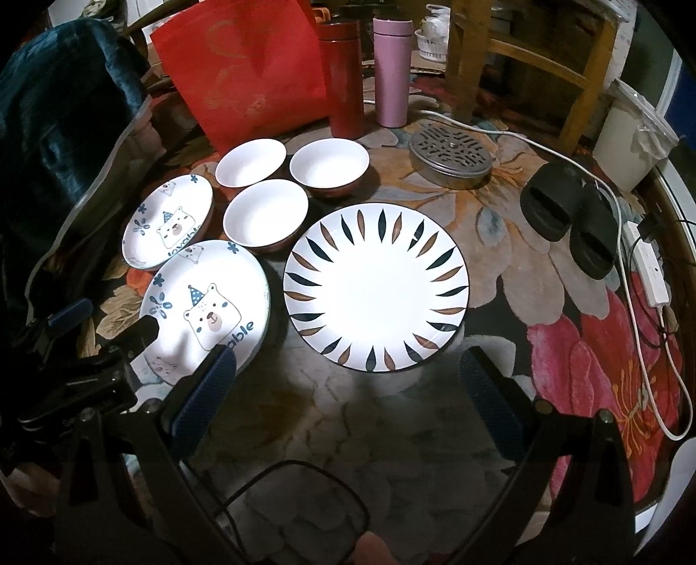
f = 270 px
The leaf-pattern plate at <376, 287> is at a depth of 0.302 m.
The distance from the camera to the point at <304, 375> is 0.266 m.
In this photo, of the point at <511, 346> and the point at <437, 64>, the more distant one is the point at <437, 64>.
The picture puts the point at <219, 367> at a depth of 0.094 m.
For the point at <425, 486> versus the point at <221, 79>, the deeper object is the point at <221, 79>.
